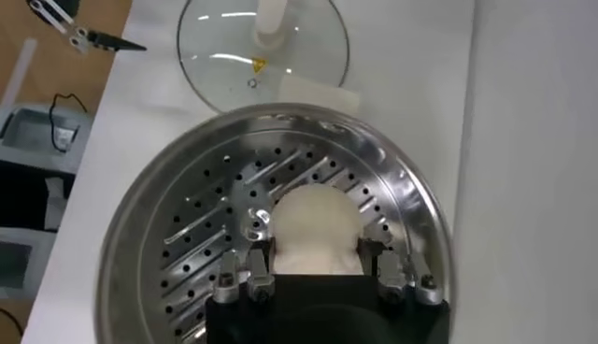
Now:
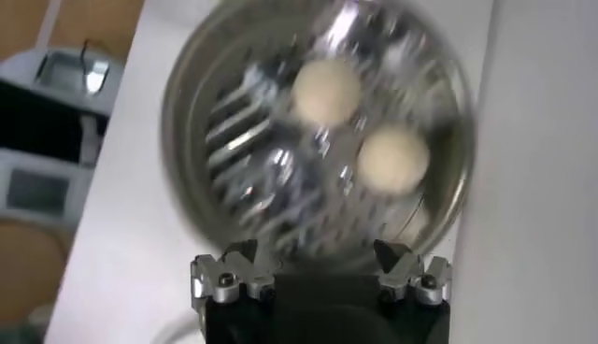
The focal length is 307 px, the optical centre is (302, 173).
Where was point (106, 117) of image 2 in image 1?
[76, 177]
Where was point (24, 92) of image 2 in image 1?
out of view
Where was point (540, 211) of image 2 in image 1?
[528, 297]
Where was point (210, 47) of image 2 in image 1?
[162, 179]
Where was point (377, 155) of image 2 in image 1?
hidden
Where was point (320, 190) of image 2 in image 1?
hidden
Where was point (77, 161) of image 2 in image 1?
[41, 227]
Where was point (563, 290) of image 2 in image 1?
out of view
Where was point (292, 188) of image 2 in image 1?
hidden
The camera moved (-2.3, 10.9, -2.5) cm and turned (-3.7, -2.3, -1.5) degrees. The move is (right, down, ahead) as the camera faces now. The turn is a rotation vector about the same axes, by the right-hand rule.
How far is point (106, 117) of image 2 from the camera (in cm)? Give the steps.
Match in image 1: (76, 177)
Lens distortion: small
Corrected for the turn = (76, 177) rotated by (3.7, 2.3, 1.5) degrees = (94, 152)
Shift in y = 152 − 117 = 35 px
Pixels from centre = 152 − 173 = -21 px
Depth = (focal length × move down − pixels from centre × move ahead) / shift = (307 × 10.9 − (-21) × (-2.5)) / 35 = (3346.3 − 52.5) / 35 = 3293.8 / 35 = 94.1 cm
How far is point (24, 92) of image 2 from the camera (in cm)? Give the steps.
Match in image 1: out of view, so can't triangulate
Depth ≈ 73.9 cm
